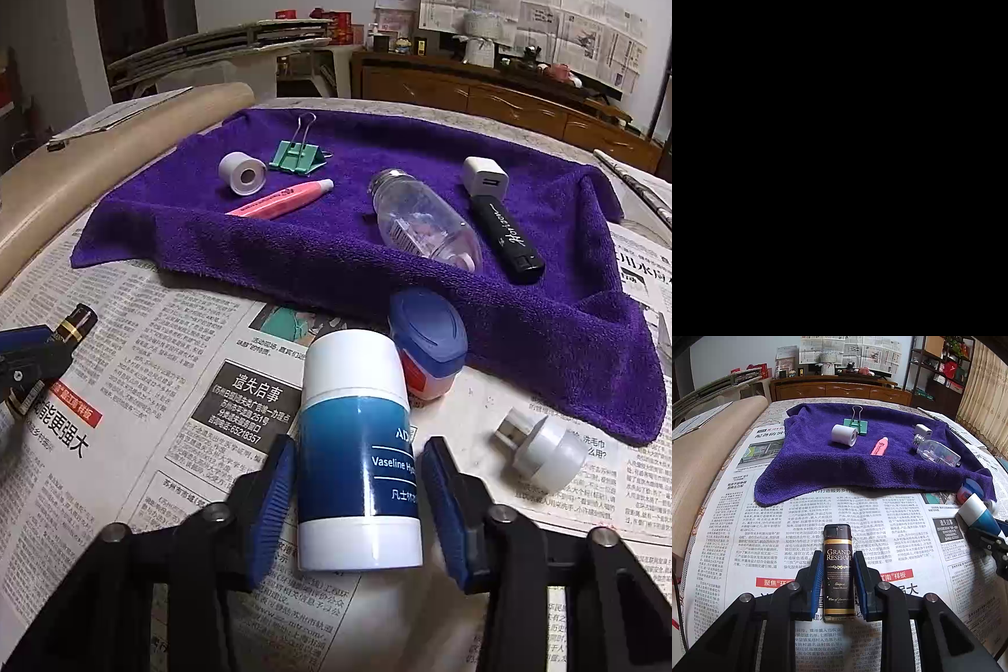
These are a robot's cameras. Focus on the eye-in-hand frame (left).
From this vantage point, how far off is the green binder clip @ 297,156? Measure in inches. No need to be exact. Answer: About 10 inches.
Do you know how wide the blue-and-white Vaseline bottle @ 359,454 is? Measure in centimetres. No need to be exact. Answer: About 4 centimetres.
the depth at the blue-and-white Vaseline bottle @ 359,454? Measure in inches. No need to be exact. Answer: About 4 inches.
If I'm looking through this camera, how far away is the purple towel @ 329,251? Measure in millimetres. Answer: About 143 millimetres.
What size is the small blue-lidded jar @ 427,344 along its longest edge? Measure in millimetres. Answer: About 41 millimetres.
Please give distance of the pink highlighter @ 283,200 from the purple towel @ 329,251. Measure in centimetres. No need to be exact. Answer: About 9 centimetres.
